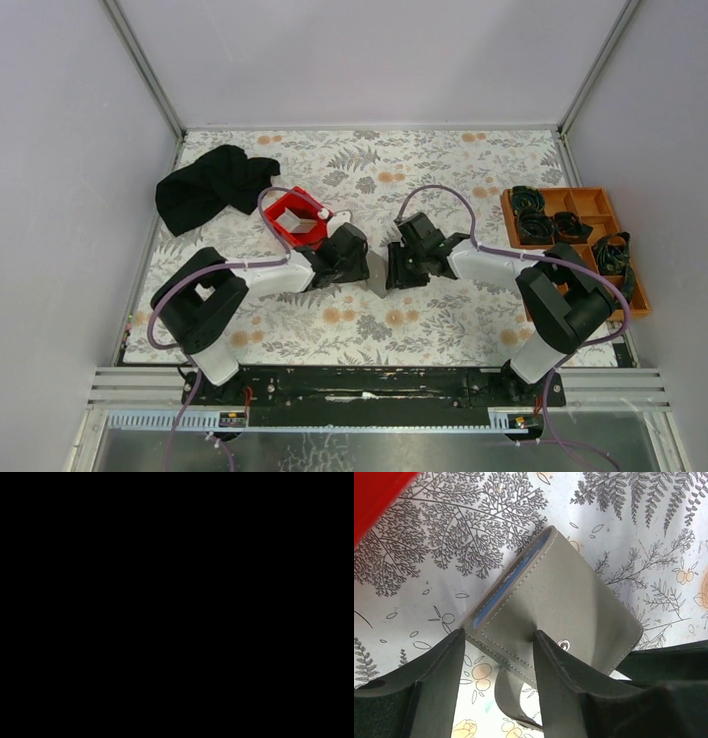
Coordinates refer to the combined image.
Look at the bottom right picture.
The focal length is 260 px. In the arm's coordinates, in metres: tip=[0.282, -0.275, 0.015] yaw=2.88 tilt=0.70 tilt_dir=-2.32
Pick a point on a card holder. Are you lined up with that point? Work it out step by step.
Card holder: at (566, 600)
Going straight down, the gripper lands at: (499, 634)
Error right in the picture ≈ 0.041 m
Error up in the picture ≈ 0.018 m
Picture right, in the arm's axes = (cos(yaw), sin(yaw)) = (cos(2.88), sin(2.88)) = (-0.966, 0.259)
Picture up, in the arm's axes = (-sin(yaw), cos(yaw)) = (-0.259, -0.966)
Move = error right · picture right + error up · picture up = 0.041 · (-0.966, 0.259) + 0.018 · (-0.259, -0.966) = (-0.044, -0.007) m
New position = tip + move = (0.282, -0.275) + (-0.044, -0.007) = (0.238, -0.282) m
Distance to move = √((-0.044)² + (-0.007)²) = 0.045 m
Lined up (within 0.02 m)? 0.045 ≥ 0.02, so no
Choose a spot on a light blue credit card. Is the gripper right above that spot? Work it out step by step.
Light blue credit card: at (506, 584)
Going straight down, the gripper lands at: (499, 634)
Error right in the picture ≈ 0.005 m
Error up in the picture ≈ 0.029 m
Picture right, in the arm's axes = (cos(yaw), sin(yaw)) = (cos(2.88), sin(2.88)) = (-0.966, 0.259)
Picture up, in the arm's axes = (-sin(yaw), cos(yaw)) = (-0.259, -0.966)
Move = error right · picture right + error up · picture up = 0.005 · (-0.966, 0.259) + 0.029 · (-0.259, -0.966) = (-0.012, -0.027) m
New position = tip + move = (0.282, -0.275) + (-0.012, -0.027) = (0.270, -0.302) m
Distance to move = √((-0.012)² + (-0.027)²) = 0.030 m
Lined up (within 0.02 m)? 0.030 ≥ 0.02, so no
